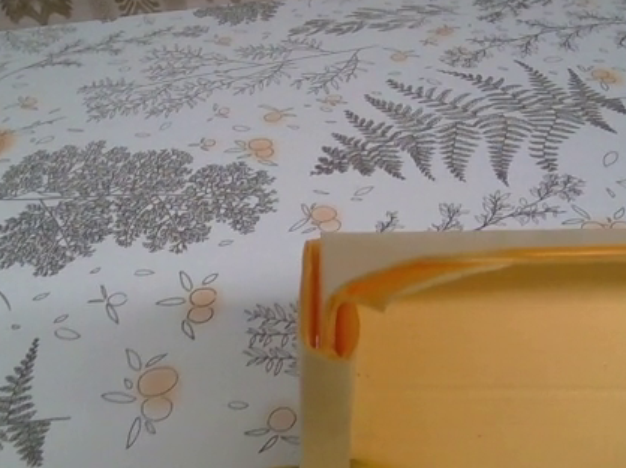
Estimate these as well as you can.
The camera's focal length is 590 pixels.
Need depth of pixel [125, 94] from the camera.
It's about 0.322 m away.

Pixel [53, 286] — depth?
Depth: 0.217 m.

Who's closer to the camera, pixel [219, 319] or pixel [333, 419]?
The nearer one is pixel [333, 419].

If I'm looking through this camera, how far away is pixel [417, 186]?
About 0.250 m from the camera.

Next: pixel [556, 220] or pixel [490, 84], which is closer to the camera?
pixel [556, 220]

I'm wondering how far pixel [125, 94] is from pixel [53, 286].
The distance is about 0.141 m.

